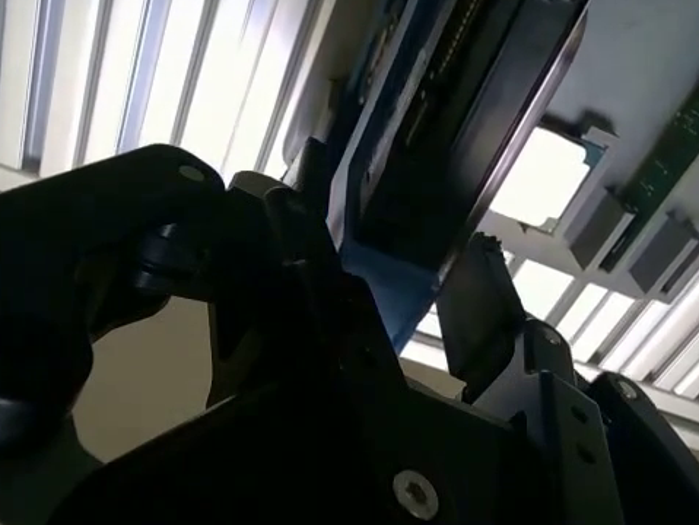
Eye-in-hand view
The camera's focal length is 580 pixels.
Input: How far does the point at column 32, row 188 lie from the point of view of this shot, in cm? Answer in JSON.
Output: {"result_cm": 9}
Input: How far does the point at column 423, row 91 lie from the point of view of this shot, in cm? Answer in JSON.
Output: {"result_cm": 10}
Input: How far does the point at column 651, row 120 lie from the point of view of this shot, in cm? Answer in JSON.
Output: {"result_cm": 24}
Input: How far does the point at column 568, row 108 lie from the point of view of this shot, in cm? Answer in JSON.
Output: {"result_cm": 24}
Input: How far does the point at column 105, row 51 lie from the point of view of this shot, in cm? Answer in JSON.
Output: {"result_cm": 25}
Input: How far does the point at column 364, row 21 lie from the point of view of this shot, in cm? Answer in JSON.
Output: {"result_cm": 23}
